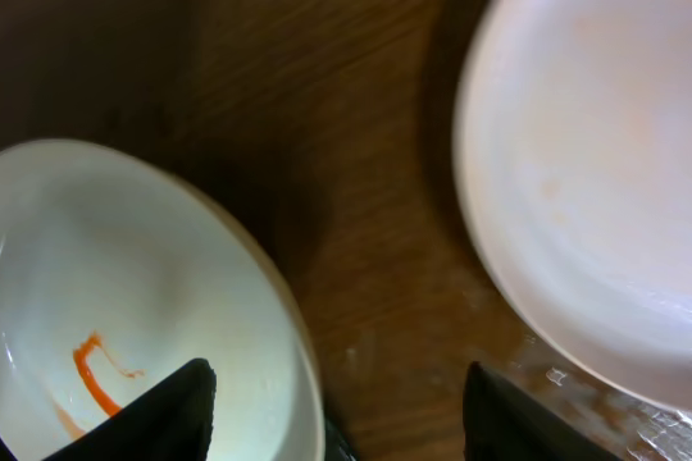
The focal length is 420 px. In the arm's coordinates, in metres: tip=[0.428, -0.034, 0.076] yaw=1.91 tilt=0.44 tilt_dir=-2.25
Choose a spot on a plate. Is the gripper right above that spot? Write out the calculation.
Plate: pixel (110, 281)
Going straight down, the gripper lands at: (384, 299)
Offset right in the image ≈ -0.115 m
Offset up in the image ≈ 0.007 m
Image right, in the arm's axes = (cos(yaw), sin(yaw)) = (cos(1.91), sin(1.91)) = (-0.333, 0.943)
Image up, in the arm's axes = (-sin(yaw), cos(yaw)) = (-0.943, -0.333)
Move = offset right × image right + offset up × image up = -0.115 × (-0.333, 0.943) + 0.007 × (-0.943, -0.333) = (0.032, -0.111) m
Target = tip + move = (0.428, -0.034) + (0.032, -0.111) = (0.460, -0.145) m
Length of the move = √(0.032² + (-0.111)²) = 0.116 m
Lined up (within 0.02 m)? 0.116 ≥ 0.02, so no
